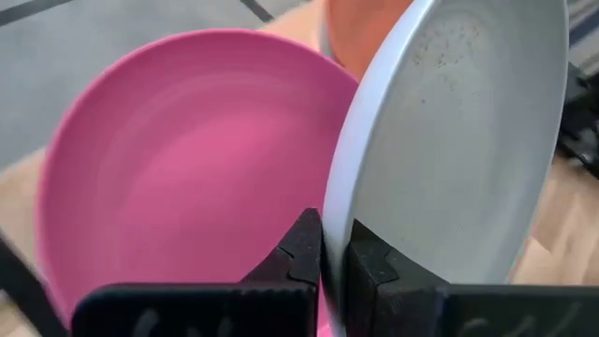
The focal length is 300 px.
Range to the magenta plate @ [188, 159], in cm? 17.3 cm
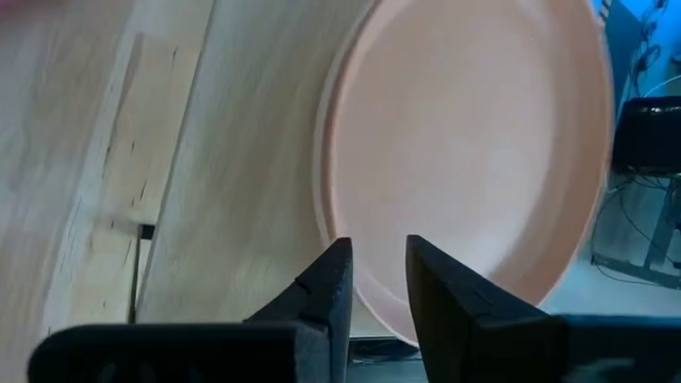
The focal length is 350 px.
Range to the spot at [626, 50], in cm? 212.3 cm
